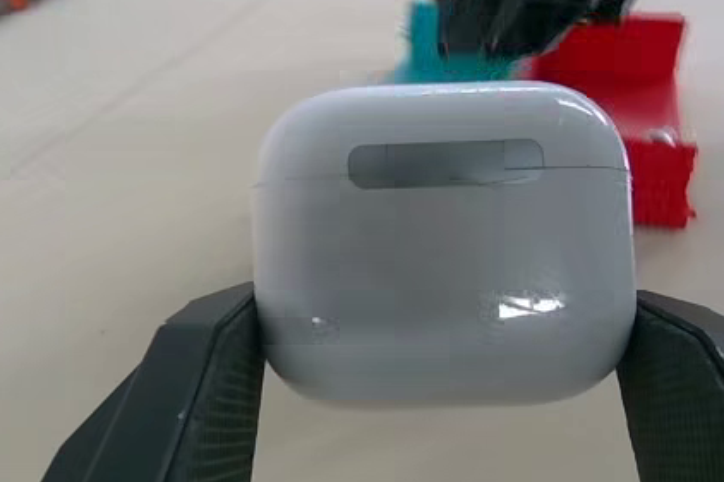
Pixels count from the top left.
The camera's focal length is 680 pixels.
the white case width across	0.051 m
